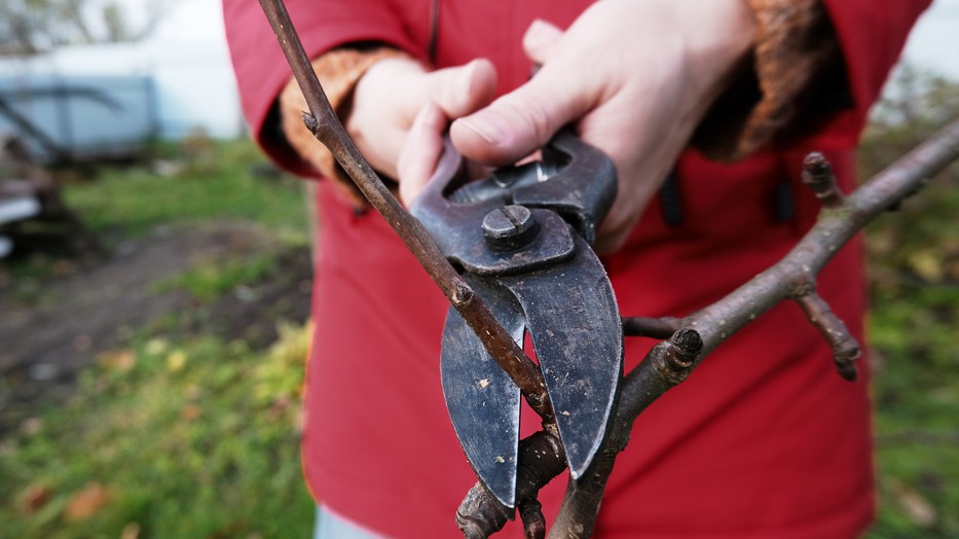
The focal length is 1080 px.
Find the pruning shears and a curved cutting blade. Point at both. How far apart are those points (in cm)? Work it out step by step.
Pruning shears: at (530, 296), depth ≈ 32.4 cm
Curved cutting blade: at (576, 348), depth ≈ 30.1 cm
Offset across the image ≈ 1.8 cm
Depth offset = 32.4 - 30.1 = 2.3 cm
Distance = √(offset across the image² + depth offset²) = √(1.8² + 2.3²) = 2.9 cm
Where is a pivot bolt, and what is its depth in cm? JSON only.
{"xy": [509, 227], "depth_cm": 33.4}
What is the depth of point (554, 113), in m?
0.388
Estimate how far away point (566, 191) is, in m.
0.369
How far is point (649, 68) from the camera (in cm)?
39.8
